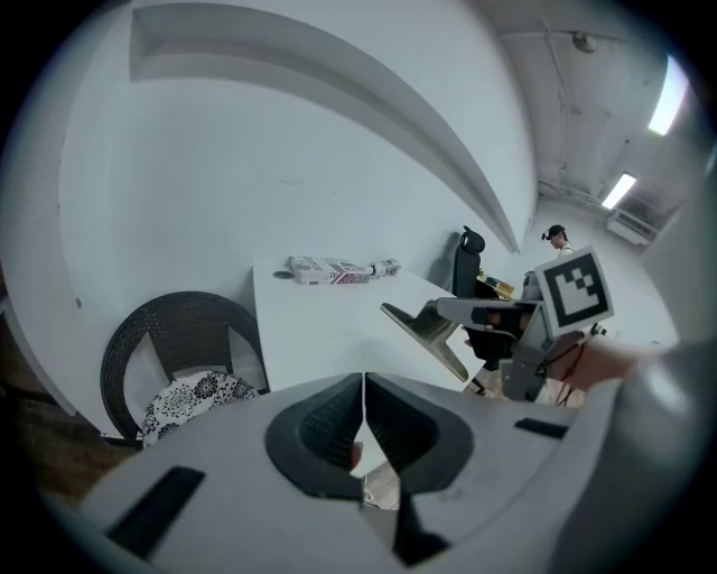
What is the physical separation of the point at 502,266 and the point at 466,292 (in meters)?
2.401

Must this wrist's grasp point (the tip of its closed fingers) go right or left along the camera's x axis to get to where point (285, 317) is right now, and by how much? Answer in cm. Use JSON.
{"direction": "left", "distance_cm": 16.0}

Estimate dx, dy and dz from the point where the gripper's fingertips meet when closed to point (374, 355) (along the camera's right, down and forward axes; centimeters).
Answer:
(1.8, 7.0, 17.8)

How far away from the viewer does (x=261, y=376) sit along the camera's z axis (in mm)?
700

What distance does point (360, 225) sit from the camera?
0.692 metres

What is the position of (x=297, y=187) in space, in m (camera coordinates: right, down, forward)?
(-0.207, -0.327, 0.494)

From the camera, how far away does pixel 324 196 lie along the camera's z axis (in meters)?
0.557

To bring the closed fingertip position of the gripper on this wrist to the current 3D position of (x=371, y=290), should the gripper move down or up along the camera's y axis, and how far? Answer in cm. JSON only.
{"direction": "up", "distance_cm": 3.9}

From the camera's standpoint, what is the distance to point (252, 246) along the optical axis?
493 mm

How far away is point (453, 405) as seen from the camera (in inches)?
2.48

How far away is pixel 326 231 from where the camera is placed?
621 millimetres

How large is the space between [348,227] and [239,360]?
0.742 m

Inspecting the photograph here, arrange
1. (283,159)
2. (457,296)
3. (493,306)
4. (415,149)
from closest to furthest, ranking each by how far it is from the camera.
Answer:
(493,306) < (283,159) < (415,149) < (457,296)

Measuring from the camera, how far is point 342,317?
1.240ft

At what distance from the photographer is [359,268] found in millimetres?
648

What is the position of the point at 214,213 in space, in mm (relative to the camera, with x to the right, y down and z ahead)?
(-430, -216, 385)

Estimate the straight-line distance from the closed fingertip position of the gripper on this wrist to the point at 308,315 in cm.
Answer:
27.0

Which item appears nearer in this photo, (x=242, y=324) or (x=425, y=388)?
(x=425, y=388)

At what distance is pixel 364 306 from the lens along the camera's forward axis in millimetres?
455

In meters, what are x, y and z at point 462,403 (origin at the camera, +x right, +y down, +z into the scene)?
(0.048, 0.055, 0.063)

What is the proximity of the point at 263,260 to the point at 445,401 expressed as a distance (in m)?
0.615

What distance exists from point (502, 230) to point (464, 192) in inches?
58.02

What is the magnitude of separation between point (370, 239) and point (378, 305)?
382mm

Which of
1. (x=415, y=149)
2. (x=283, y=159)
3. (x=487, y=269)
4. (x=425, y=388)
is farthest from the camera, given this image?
(x=487, y=269)

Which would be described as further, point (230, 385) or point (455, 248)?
point (455, 248)

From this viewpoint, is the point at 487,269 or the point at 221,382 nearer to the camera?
the point at 221,382

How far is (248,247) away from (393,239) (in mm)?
646
